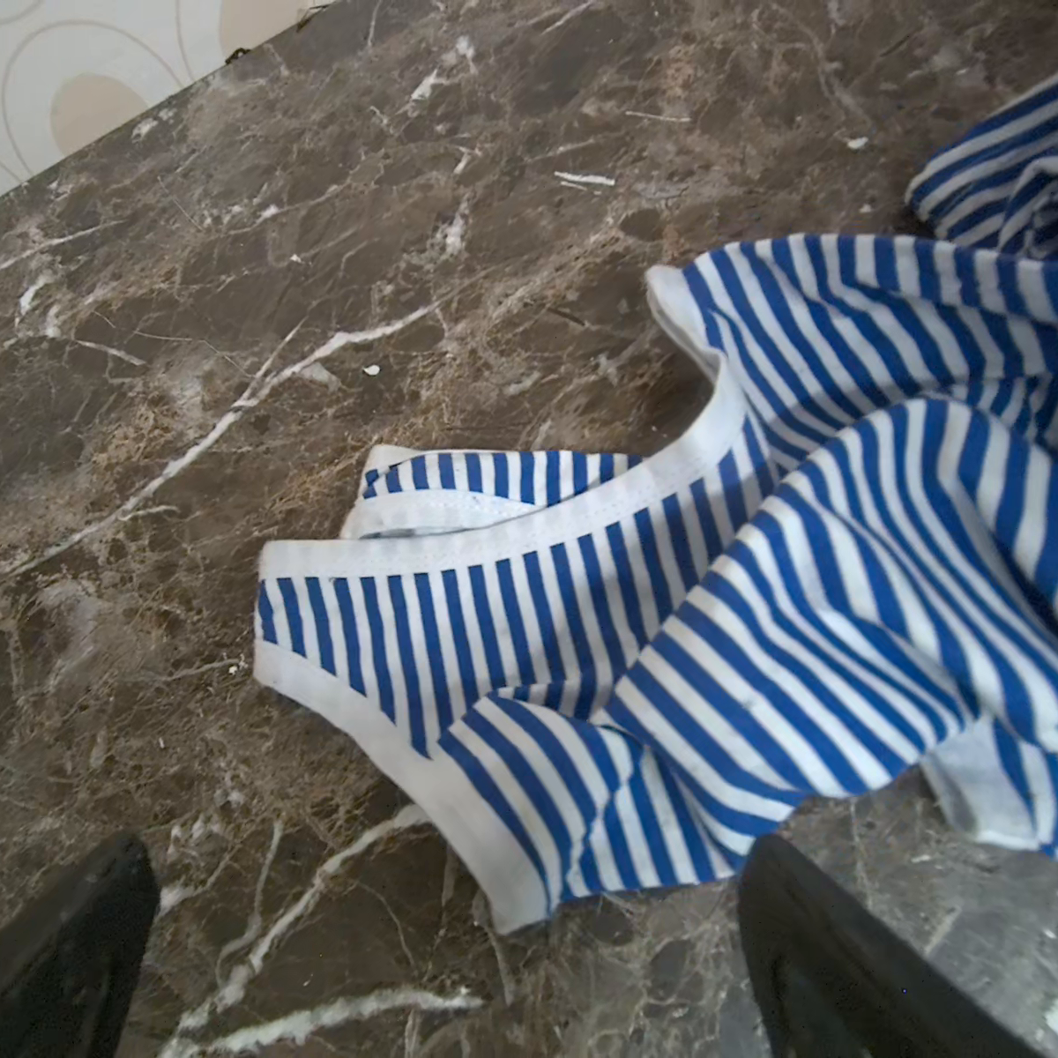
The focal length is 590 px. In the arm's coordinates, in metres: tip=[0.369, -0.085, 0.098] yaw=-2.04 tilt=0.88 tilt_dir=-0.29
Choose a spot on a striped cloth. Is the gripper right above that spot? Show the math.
Striped cloth: pixel (949, 556)
Spot straight below the gripper: (498, 834)
Gap right in the image ≈ 0.114 m
Gap up in the image ≈ 0.059 m
Image right, in the arm's axes = (cos(yaw), sin(yaw)) = (cos(-2.04), sin(-2.04)) = (-0.452, -0.892)
Image up, in the arm's axes = (-sin(yaw), cos(yaw)) = (0.892, -0.452)
Move = gap right × image right + gap up × image up = 0.114 × (-0.452, -0.892) + 0.059 × (0.892, -0.452) = (0.001, -0.128) m
New position = tip + move = (0.369, -0.085) + (0.001, -0.128) = (0.370, -0.213) m
Distance to move = √(0.001² + (-0.128)²) = 0.128 m
Lined up (within 0.02 m)? 0.128 ≥ 0.02, so no
